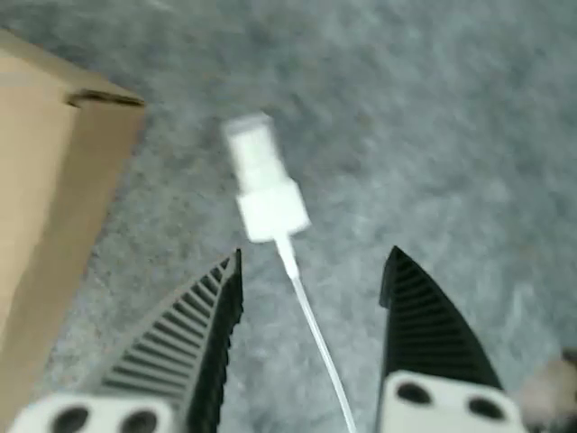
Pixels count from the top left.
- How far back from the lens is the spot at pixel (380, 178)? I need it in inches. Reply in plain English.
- From the viewpoint of this photo, the spot at pixel (380, 178) is 6.4 inches away.
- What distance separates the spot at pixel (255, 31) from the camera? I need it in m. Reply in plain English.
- The range from the camera to the spot at pixel (255, 31) is 0.153 metres.
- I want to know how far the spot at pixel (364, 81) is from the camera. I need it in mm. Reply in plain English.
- The camera is separated from the spot at pixel (364, 81) by 156 millimetres.
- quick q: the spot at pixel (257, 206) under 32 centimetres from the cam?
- Yes.
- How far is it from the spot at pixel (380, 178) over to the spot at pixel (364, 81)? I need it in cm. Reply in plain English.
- The distance of the spot at pixel (380, 178) from the spot at pixel (364, 81) is about 3.8 centimetres.
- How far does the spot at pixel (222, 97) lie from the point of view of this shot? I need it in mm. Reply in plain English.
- The range from the camera to the spot at pixel (222, 97) is 159 millimetres.
